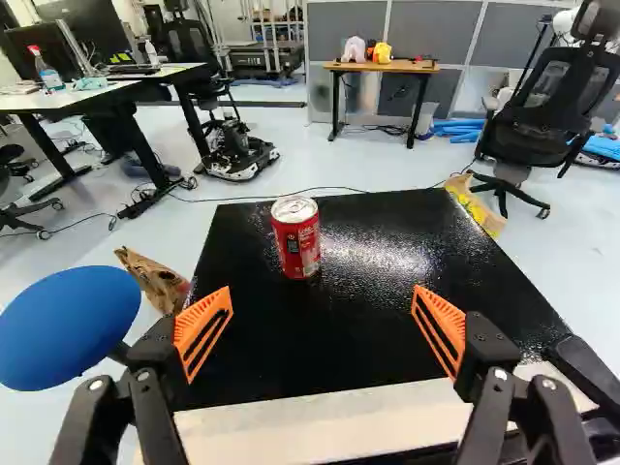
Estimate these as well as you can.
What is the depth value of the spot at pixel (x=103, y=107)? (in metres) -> about 1.228 metres
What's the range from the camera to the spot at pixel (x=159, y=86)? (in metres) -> about 1.539 metres
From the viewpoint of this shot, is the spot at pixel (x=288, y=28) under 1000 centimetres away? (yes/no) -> yes
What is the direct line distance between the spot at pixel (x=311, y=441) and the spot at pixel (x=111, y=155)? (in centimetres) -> about 340.2 centimetres
